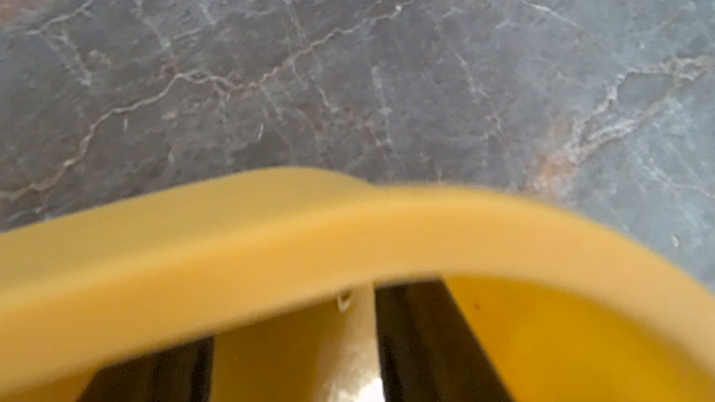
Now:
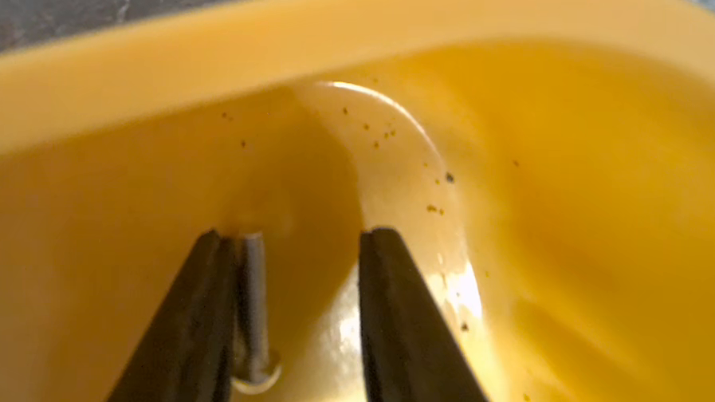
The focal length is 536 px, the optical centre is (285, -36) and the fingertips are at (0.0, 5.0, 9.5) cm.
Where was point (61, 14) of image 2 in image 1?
[24, 144]
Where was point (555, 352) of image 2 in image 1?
out of view
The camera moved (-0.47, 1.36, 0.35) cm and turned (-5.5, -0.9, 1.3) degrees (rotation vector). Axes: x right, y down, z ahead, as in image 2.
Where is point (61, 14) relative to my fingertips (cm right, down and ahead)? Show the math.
In image 1: (24, 144)
Lens distortion: small, but non-square pixels can throw off triangulation
Depth by eye ≈ 9.6 cm
Right of the camera = (x - centre x) × depth / focal length = (61 - 285) × 9.6 / 536 = -4.0 cm
Down from the camera = (y - centre y) × depth / focal length = (14 - (-36)) × 9.6 / 536 = 0.9 cm
From the fingertips = (right, down, depth) - fingertips = (-4.0, 0.9, 9.6) - (0.0, 5.0, 9.5) = (-4.0, -4.1, 0.1) cm
Between the fingers? no
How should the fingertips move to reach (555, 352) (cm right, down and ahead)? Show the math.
In image 1: out of view, so can't triangulate
Depth by eye ≈ 9.9 cm
Right of the camera ≈ 5.0 cm
Down from the camera ≈ 6.7 cm
From the fingertips = (right, down, depth) - fingertips = (5.0, 6.7, 9.9) - (0.0, 5.0, 9.5) = (5.0, 1.7, 0.4) cm
Between the fingers? maybe
